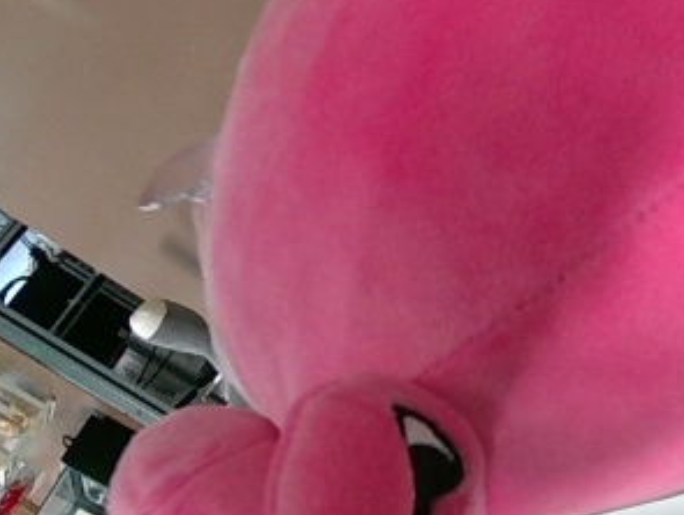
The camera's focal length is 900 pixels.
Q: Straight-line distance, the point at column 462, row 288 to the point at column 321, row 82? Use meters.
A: 0.05 m
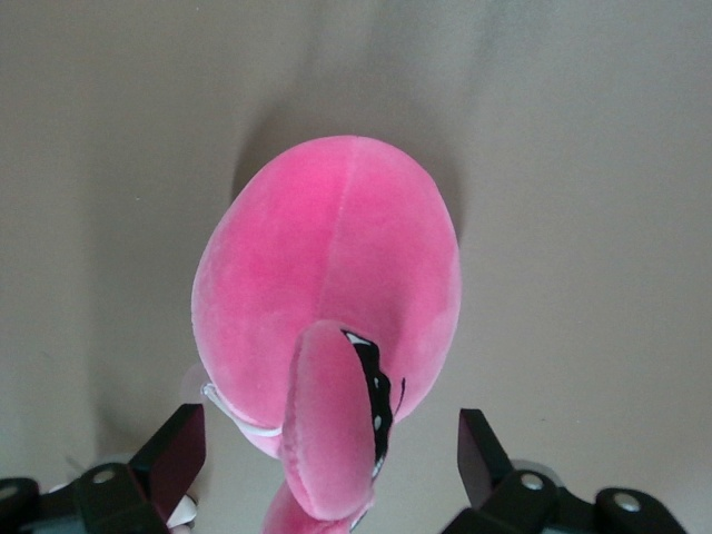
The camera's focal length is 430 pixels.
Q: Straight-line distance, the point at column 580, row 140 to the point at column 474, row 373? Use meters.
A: 0.18 m
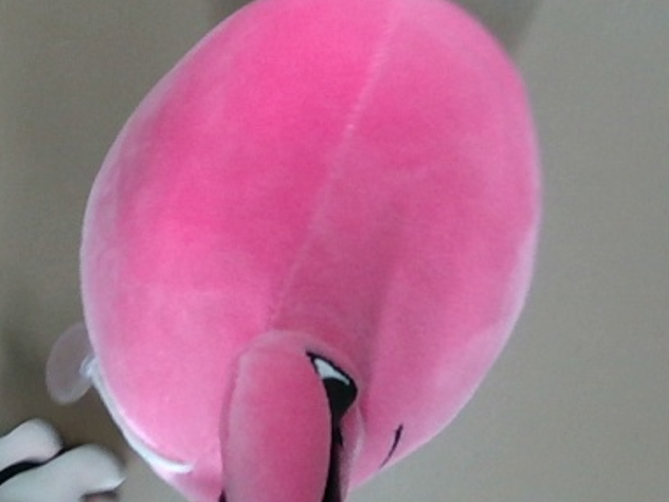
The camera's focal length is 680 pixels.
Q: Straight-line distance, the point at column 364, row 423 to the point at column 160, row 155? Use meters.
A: 0.09 m
